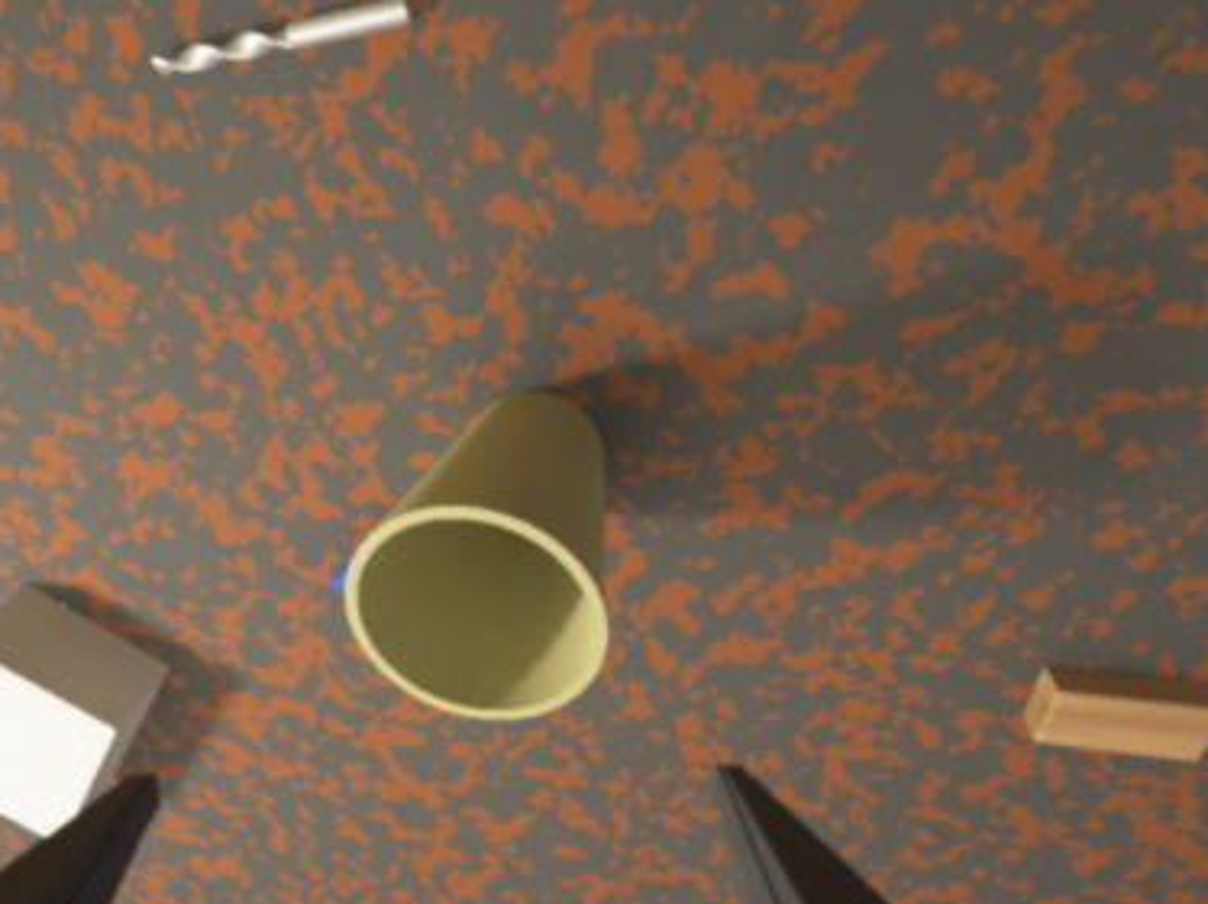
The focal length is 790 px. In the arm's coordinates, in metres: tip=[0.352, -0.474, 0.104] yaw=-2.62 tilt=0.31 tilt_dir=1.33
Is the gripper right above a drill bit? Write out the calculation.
Drill bit: at (295, 33)
Spot straight below the gripper: (525, 526)
Gap right in the image ≈ -0.080 m
Gap up in the image ≈ 0.096 m
Image right, in the arm's axes = (cos(yaw), sin(yaw)) = (cos(-2.62), sin(-2.62)) = (-0.867, -0.498)
Image up, in the arm's axes = (-sin(yaw), cos(yaw)) = (0.498, -0.867)
Move = gap right * image right + gap up * image up = -0.080 * (-0.867, -0.498) + 0.096 * (0.498, -0.867) = (0.117, -0.043) m
New position = tip + move = (0.352, -0.474) + (0.117, -0.043) = (0.469, -0.517) m
Length of the move = sqrt(0.117^2 + (-0.043)^2) = 0.125 m
Lined up (within 0.02 m)? 0.125 >= 0.02, so no
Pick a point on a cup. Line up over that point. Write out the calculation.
Cup: at (486, 582)
Spot straight below the gripper: (525, 526)
Gap right in the image ≈ -0.021 m
Gap up in the image ≈ -0.055 m
Image right, in the arm's axes = (cos(yaw), sin(yaw)) = (cos(-2.62), sin(-2.62)) = (-0.867, -0.498)
Image up, in the arm's axes = (-sin(yaw), cos(yaw)) = (0.498, -0.867)
Move = gap right * image right + gap up * image up = -0.021 * (-0.867, -0.498) + (-0.055) * (0.498, -0.867) = (-0.009, 0.058) m
New position = tip + move = (0.352, -0.474) + (-0.009, 0.058) = (0.343, -0.416) m
Length of the move = sqrt((-0.009)^2 + 0.058^2) = 0.059 m
Already lined up (within 0.02 m)? 0.059 >= 0.02, so no
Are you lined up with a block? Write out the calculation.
Block: at (1122, 711)
Spot straight below the gripper: (525, 526)
Gap right in the image ≈ 0.190 m
Gap up in the image ≈ -0.100 m
Image right, in the arm's axes = (cos(yaw), sin(yaw)) = (cos(-2.62), sin(-2.62)) = (-0.867, -0.498)
Image up, in the arm's axes = (-sin(yaw), cos(yaw)) = (0.498, -0.867)
Move = gap right * image right + gap up * image up = 0.190 * (-0.867, -0.498) + (-0.100) * (0.498, -0.867) = (-0.215, -0.008) m
New position = tip + move = (0.352, -0.474) + (-0.215, -0.008) = (0.137, -0.482) m
Length of the move = sqrt((-0.215)^2 + (-0.008)^2) = 0.215 m
Lined up (within 0.02 m)? 0.215 >= 0.02, so no
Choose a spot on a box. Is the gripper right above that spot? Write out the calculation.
Box: at (40, 708)
Spot straight below the gripper: (525, 526)
Gap right in the image ≈ -0.220 m
Gap up in the image ≈ -0.154 m
Image right, in the arm's axes = (cos(yaw), sin(yaw)) = (cos(-2.62), sin(-2.62)) = (-0.867, -0.498)
Image up, in the arm's axes = (-sin(yaw), cos(yaw)) = (0.498, -0.867)
Move = gap right * image right + gap up * image up = -0.220 * (-0.867, -0.498) + (-0.154) * (0.498, -0.867) = (0.114, 0.243) m
New position = tip + move = (0.352, -0.474) + (0.114, 0.243) = (0.466, -0.231) m
Length of the move = sqrt(0.114^2 + 0.243^2) = 0.268 m
Lined up (within 0.02 m)? 0.268 >= 0.02, so no
